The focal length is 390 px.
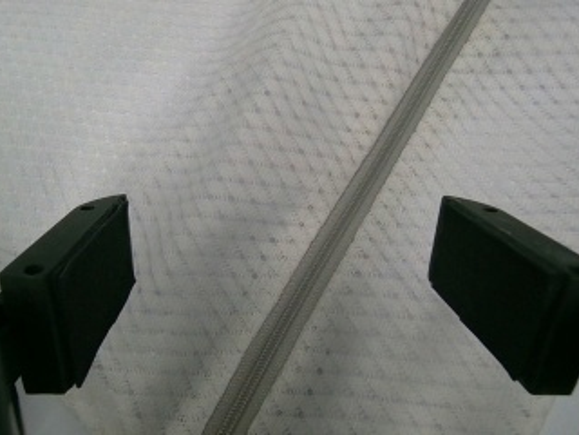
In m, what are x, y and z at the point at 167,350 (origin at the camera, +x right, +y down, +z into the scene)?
(-0.040, 0.044, 0.126)

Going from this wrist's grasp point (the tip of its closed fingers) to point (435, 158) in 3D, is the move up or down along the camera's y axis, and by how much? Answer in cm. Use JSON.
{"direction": "up", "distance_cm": 2.4}

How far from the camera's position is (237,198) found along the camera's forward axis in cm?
14.2

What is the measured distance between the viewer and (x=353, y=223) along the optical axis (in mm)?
141

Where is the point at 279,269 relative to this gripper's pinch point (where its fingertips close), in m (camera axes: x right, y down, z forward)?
(-0.004, 0.016, 0.023)

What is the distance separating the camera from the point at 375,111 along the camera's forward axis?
0.155 meters

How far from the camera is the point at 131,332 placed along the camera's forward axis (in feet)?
0.418

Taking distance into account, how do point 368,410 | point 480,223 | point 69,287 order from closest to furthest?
point 69,287
point 480,223
point 368,410

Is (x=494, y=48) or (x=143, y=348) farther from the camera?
(x=494, y=48)

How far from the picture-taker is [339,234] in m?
0.139

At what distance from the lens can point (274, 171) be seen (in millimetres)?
145

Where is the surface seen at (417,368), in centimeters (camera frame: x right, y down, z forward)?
(4.0, 4.8, 12.8)

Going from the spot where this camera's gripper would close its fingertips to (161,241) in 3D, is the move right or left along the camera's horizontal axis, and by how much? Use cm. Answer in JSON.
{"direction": "left", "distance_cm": 4.5}

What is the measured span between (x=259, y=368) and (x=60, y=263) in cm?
7.8

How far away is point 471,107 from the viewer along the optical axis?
0.157 metres

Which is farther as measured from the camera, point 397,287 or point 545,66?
point 545,66

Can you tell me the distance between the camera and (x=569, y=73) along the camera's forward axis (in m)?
0.163

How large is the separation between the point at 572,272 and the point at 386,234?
0.069m

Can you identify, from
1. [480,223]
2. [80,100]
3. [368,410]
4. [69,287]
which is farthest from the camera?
[80,100]

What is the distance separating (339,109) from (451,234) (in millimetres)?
75

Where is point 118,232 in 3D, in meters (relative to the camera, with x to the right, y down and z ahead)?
(-0.040, 0.004, 0.089)

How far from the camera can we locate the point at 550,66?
0.164 m

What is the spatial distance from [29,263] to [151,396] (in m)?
0.075

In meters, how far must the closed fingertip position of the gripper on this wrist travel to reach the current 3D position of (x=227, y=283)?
0.037

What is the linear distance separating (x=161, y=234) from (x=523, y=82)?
0.497 ft

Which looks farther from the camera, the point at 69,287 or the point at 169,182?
the point at 169,182

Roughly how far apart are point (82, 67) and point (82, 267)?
0.400 ft
